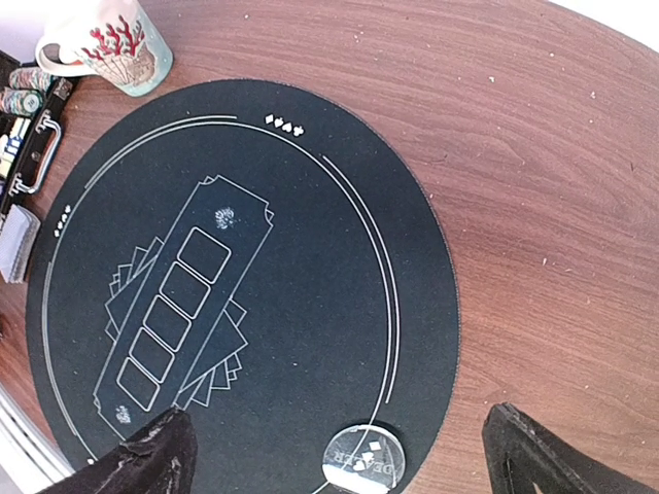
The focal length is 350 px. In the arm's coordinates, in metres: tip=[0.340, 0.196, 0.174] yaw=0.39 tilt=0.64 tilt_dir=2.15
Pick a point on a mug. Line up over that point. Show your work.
Mug: at (106, 38)
Where the gripper would land: (371, 365)
Offset right in the picture ≈ -0.225 m
Offset up in the picture ≈ 0.284 m
Picture right, in the arm's axes = (cos(yaw), sin(yaw)) = (cos(0.39), sin(0.39)) = (0.925, 0.380)
Picture up, in the arm's axes = (-sin(yaw), cos(yaw)) = (-0.380, 0.925)
Move = offset right × picture right + offset up × picture up = -0.225 × (0.925, 0.380) + 0.284 × (-0.380, 0.925) = (-0.316, 0.177) m
Target = tip + move = (0.340, 0.196) + (-0.316, 0.177) = (0.024, 0.373) m
Distance to move = √((-0.316)² + 0.177²) = 0.362 m
Lined up already (within 0.02 m)? 0.362 ≥ 0.02, so no
